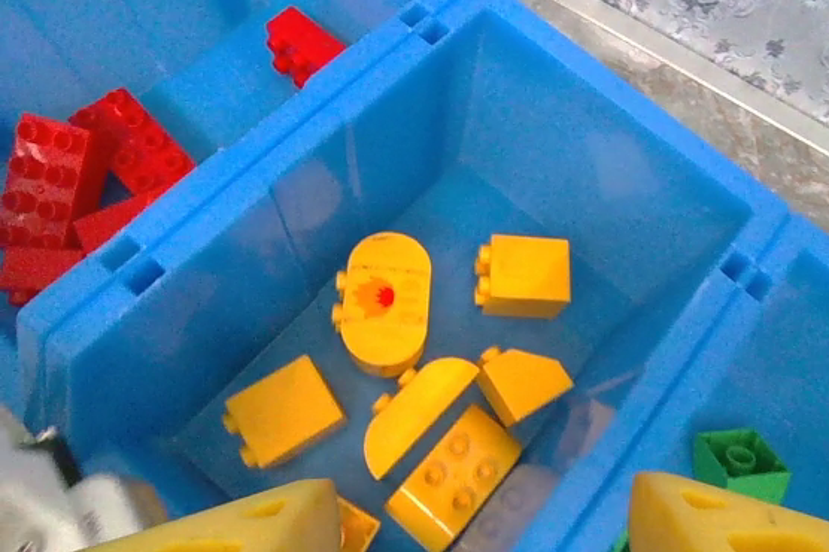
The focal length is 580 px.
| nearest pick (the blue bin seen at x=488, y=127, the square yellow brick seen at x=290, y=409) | the square yellow brick |
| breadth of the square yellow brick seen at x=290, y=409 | 4.0 cm |
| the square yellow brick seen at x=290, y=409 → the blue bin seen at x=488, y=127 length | 16.0 cm |
